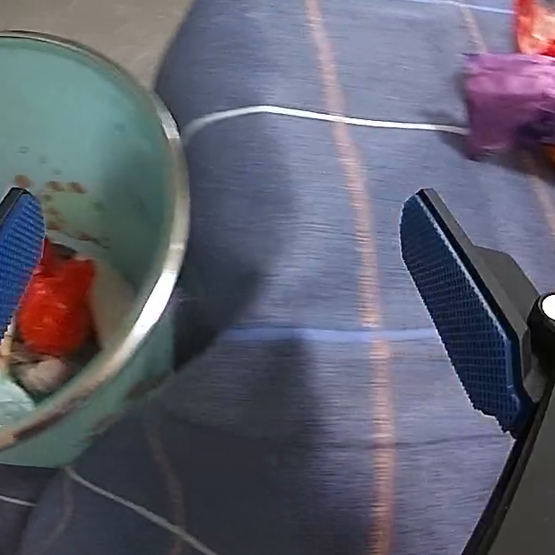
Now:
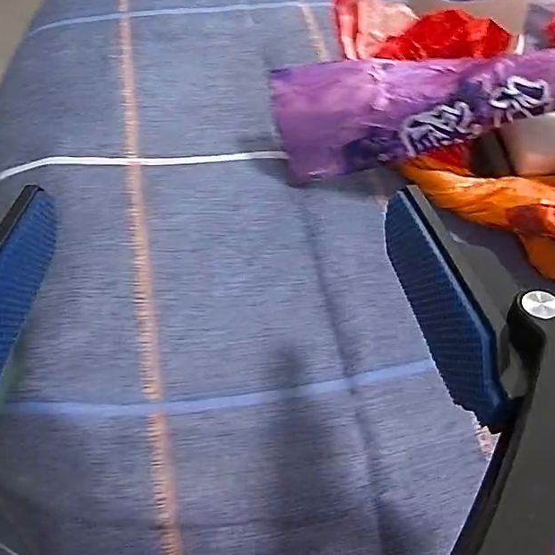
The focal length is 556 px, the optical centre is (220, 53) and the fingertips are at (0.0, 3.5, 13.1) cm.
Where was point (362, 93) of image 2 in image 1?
[539, 83]
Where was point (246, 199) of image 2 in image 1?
[433, 163]
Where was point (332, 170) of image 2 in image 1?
[502, 147]
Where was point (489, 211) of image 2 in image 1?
out of view
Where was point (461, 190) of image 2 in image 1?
out of view
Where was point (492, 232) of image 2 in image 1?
out of view
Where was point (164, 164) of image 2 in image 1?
[364, 124]
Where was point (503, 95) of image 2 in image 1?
out of view
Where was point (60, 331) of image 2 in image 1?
[294, 261]
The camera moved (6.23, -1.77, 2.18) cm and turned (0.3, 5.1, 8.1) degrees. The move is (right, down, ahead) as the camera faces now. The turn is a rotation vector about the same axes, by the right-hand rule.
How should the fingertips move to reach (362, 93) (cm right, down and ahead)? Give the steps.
Same point in image 1: (539, 83)
Lens distortion: too large to triangulate
Depth ~ 18.4 cm
Right of the camera = (x - centre x) * depth / focal length = (362 - 220) * 18.4 / 556 = 4.7 cm
Down from the camera = (y - centre y) * depth / focal length = (93 - 53) * 18.4 / 556 = 1.3 cm
Offset = (right, down, depth) - fingertips = (4.7, 1.3, 18.4) - (0.0, 3.5, 13.1) = (4.7, -2.2, 5.3) cm
Would closing now pinch that exact spot? no
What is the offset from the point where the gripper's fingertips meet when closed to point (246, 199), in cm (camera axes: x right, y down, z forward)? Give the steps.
Same point in image 1: (433, 163)
Lens distortion: too large to triangulate
Depth ~ 18.9 cm
Right of the camera = (x - centre x) * depth / focal length = (246 - 220) * 18.9 / 556 = 0.9 cm
Down from the camera = (y - centre y) * depth / focal length = (199 - 53) * 18.9 / 556 = 5.0 cm
Offset = (right, down, depth) - fingertips = (0.9, 5.0, 18.9) - (0.0, 3.5, 13.1) = (0.9, 1.5, 5.8) cm
Would closing now pinch that exact spot? no
